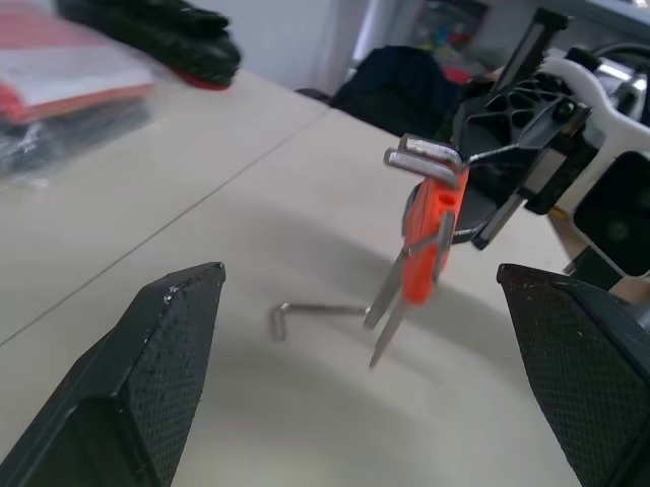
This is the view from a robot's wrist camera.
Given pixel (21, 159) and pixel (105, 82), the farther one from the lens is pixel (105, 82).
From the lens, pixel (270, 322) is about 23.2 centimeters away.
Ranking pixel (139, 252) and pixel (131, 123) by depth, the farther comes out as pixel (131, 123).
From the viewpoint of this photo, pixel (599, 449) is 6.4 centimeters away.
Pixel (619, 407) has a depth from the camera of 6.0 centimeters.
A straight line from pixel (21, 159) to pixel (270, 322) would be 18.5 centimeters long.
The distance from pixel (131, 123) to pixel (105, 82) is 5.8 centimeters.
The straight-line distance between pixel (619, 407) and pixel (599, 449) is 0.9 centimeters.
